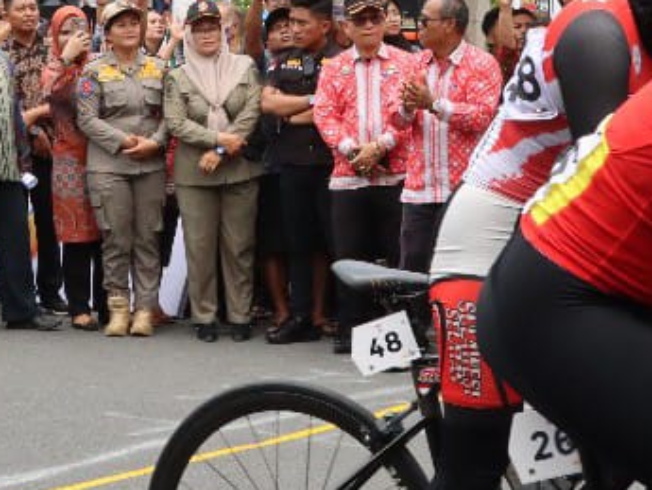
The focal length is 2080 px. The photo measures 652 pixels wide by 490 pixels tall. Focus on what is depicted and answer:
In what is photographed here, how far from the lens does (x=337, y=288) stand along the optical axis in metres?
12.0

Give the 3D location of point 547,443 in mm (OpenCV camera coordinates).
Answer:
(438, 394, 4124)

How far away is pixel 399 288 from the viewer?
4.75m

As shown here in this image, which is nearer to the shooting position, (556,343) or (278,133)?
(556,343)

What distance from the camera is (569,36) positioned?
4454 mm

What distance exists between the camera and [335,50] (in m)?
12.4

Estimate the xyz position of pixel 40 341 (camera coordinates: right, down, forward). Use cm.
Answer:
(-165, 56, 1199)

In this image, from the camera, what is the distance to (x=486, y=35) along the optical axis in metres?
12.7

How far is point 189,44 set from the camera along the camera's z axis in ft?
40.9

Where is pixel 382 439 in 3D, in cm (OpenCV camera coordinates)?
(13, 44, 468)

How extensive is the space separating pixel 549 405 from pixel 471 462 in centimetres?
98

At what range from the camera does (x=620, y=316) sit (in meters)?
3.38

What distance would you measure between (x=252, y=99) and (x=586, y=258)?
9.04m

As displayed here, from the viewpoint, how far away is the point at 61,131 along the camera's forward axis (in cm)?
1261

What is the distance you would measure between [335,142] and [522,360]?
8.11 m

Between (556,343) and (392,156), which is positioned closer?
(556,343)

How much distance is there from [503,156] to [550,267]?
1404mm

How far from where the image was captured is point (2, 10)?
44.2 feet

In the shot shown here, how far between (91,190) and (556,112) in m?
8.02

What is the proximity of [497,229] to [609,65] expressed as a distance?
1.59 ft
